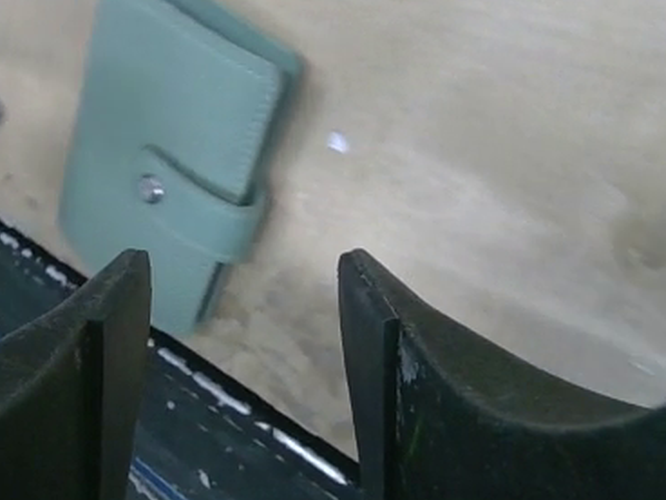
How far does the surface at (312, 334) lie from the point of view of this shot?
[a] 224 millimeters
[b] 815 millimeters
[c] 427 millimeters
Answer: a
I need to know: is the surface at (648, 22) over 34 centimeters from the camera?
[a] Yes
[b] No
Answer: b
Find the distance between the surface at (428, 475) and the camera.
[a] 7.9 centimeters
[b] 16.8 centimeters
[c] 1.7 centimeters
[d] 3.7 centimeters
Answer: a
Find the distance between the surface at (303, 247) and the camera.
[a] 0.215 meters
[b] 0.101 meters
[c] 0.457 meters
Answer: a
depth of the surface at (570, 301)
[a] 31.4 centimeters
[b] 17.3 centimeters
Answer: b
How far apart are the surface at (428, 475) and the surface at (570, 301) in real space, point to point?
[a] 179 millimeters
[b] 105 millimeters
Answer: b
